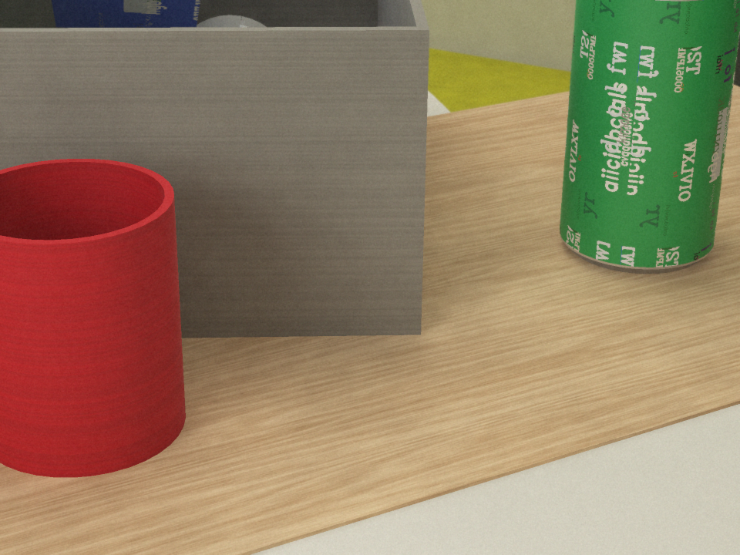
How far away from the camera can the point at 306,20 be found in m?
0.77

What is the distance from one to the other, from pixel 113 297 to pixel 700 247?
271 millimetres

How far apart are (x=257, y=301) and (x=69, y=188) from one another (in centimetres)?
8.9

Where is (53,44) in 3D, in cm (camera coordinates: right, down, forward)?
(-10.9, -8.0, 51.0)

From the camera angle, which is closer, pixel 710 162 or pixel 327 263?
pixel 327 263

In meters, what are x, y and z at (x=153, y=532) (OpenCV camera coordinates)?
(-0.066, 0.078, 0.451)

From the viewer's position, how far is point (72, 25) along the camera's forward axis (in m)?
0.71

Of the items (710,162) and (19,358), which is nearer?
(19,358)

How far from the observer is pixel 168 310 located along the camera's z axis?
477 millimetres

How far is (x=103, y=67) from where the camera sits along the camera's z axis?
0.52 m

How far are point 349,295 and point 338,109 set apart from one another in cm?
7.4

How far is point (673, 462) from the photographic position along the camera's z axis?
0.49 meters

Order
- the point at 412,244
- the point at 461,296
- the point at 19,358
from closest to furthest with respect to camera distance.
the point at 19,358
the point at 412,244
the point at 461,296

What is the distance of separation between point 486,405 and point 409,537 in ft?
0.27

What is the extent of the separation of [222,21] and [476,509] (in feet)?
1.13

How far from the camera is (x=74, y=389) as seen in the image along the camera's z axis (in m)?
0.46

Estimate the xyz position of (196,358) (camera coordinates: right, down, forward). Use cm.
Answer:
(-6.4, 3.0, 54.9)

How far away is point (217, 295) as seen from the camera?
1.822 ft

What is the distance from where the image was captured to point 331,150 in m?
0.53

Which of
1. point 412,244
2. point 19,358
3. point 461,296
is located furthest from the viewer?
point 461,296

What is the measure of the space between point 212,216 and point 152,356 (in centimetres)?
8.3

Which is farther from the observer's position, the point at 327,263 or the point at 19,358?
the point at 327,263

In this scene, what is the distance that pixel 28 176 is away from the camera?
1.632 feet
